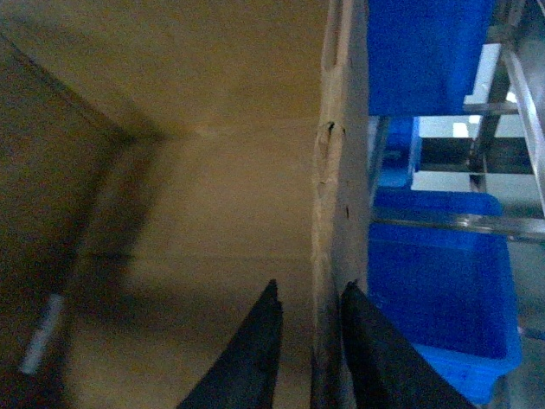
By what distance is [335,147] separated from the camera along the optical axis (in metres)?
0.09

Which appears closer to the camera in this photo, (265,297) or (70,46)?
(265,297)

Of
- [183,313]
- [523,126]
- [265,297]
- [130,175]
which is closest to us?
[265,297]

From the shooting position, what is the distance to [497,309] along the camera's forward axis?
1.788 ft

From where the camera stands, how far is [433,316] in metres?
0.71

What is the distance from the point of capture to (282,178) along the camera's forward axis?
0.31 meters

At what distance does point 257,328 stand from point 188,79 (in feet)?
0.90

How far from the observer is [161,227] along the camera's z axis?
0.33 metres

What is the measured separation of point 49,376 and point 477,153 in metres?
1.09

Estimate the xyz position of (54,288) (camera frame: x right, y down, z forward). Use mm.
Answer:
(-206, 79, 327)

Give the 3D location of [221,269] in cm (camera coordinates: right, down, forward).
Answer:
(-4.2, 5.4, 28.6)

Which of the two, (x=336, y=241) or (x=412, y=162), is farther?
(x=412, y=162)

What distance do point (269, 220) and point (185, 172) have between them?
0.374 feet

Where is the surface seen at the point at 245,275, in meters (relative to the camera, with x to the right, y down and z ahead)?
(-0.022, 0.057, 0.277)

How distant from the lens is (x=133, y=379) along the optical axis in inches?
10.33

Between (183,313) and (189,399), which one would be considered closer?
(189,399)

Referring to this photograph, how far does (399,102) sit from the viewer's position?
1.563 feet

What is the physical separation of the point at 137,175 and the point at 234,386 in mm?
344

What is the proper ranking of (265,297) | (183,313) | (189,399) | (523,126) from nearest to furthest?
(189,399) < (265,297) < (183,313) < (523,126)

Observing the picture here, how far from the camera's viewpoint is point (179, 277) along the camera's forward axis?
29.5 centimetres

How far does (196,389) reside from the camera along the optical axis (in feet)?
0.21

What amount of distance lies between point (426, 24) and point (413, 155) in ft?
1.88

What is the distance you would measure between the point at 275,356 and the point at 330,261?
0.083 feet
